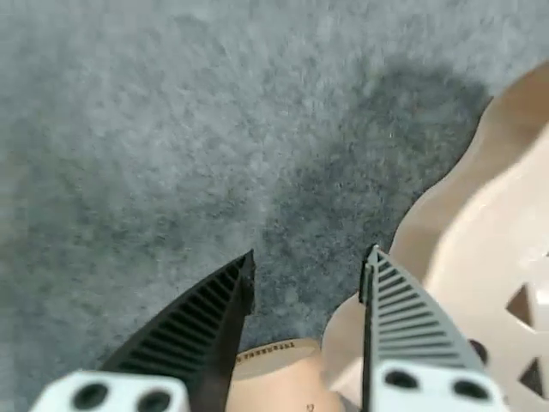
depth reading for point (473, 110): 185 mm
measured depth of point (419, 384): 74 mm
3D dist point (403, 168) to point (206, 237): 107 mm
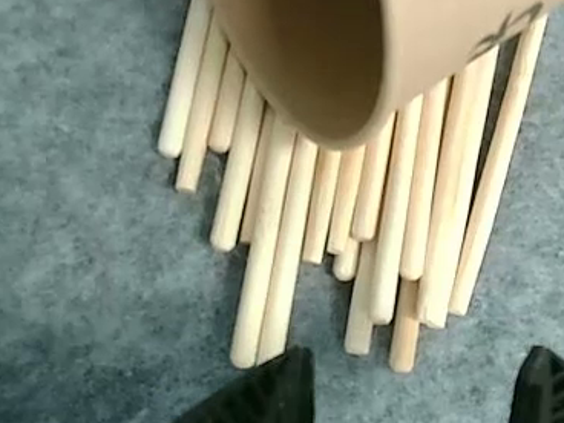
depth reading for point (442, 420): 155 mm
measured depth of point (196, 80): 170 mm
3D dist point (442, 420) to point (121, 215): 87 mm
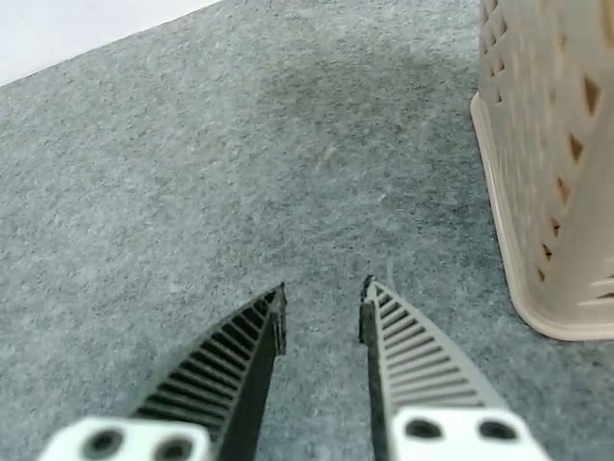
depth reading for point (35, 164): 335 mm
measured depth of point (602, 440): 143 mm
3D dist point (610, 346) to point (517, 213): 57 mm
